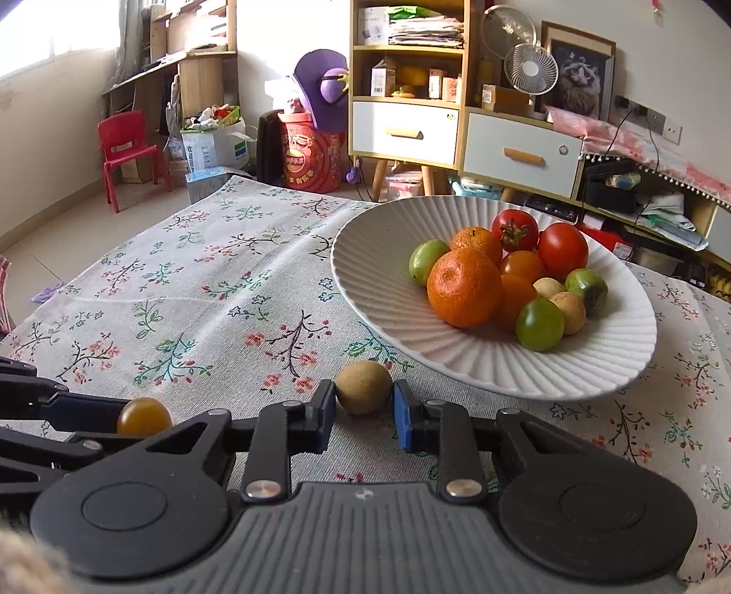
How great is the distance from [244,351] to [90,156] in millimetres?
2391

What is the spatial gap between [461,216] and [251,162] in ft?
4.564

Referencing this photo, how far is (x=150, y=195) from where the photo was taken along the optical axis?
1.442 m

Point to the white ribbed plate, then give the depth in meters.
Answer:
(378, 284), 0.188 meters

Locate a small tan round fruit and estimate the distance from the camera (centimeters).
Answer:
(364, 385), 13.8 centimeters

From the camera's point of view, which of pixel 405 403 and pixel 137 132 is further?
pixel 137 132

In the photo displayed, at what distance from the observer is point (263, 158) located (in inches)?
47.31

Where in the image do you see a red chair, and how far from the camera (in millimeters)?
(127, 156), 1277 millimeters

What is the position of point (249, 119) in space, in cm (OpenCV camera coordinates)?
(-56.5, -95.6, 144.4)

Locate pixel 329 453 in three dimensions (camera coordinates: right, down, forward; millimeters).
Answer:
(-15, 62, 139)

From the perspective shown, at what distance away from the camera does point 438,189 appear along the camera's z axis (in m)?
1.123

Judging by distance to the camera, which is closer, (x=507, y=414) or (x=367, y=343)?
(x=507, y=414)

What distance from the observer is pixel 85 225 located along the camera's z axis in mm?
1210

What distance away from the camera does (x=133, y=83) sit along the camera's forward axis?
133.9cm

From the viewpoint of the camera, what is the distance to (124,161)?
4.063 feet

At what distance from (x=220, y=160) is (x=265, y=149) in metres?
0.270

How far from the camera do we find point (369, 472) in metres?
0.132

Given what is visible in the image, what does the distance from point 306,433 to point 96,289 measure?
265 millimetres

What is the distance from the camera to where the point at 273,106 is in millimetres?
1369
